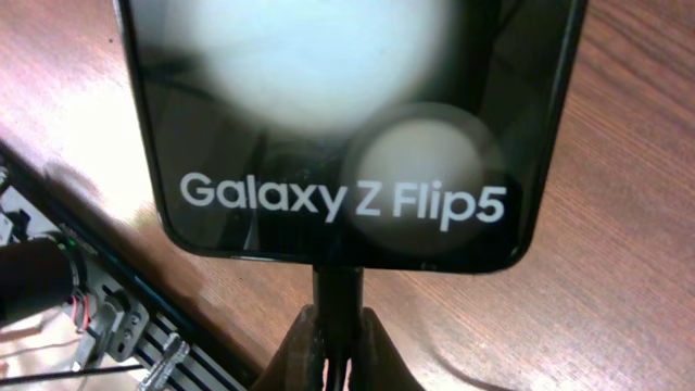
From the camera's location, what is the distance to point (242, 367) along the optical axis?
30.1cm

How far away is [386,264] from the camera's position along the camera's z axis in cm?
6.7

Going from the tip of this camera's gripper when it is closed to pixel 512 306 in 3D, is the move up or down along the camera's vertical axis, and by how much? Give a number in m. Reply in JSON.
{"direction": "down", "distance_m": 0.040}

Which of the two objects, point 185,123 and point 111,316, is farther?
point 111,316

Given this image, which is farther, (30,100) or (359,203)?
(30,100)

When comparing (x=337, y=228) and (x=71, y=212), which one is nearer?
(x=337, y=228)

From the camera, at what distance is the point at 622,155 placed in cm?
20.5

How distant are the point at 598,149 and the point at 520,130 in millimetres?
196

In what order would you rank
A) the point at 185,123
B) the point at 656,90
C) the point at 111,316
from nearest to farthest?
1. the point at 185,123
2. the point at 656,90
3. the point at 111,316

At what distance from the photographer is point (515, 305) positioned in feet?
0.768

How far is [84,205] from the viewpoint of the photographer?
33.7 cm

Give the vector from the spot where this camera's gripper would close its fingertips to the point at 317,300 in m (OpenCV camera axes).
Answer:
(-0.006, -0.011, -0.014)

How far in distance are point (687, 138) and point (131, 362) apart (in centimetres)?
45.0

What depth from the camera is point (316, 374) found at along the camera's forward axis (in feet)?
0.207

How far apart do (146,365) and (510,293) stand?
31.2cm

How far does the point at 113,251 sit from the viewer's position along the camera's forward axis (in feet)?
1.081

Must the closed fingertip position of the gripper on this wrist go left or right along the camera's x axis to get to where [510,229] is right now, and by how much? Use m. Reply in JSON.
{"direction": "right", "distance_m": 0.030}

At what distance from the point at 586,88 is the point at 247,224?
0.223m

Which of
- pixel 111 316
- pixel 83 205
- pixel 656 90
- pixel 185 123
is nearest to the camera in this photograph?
pixel 185 123

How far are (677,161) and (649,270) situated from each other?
6.6cm

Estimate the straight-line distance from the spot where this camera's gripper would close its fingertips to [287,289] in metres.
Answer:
0.198

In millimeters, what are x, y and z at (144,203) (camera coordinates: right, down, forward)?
(-179, 8, 315)

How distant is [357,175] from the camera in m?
0.062

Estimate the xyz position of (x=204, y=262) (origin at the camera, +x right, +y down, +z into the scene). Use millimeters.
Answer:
(-121, 58, 304)

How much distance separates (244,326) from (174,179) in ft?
0.878

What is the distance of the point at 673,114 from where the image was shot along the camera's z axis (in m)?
0.196

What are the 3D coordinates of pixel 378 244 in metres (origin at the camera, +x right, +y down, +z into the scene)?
(0.006, 0.009, 0.066)
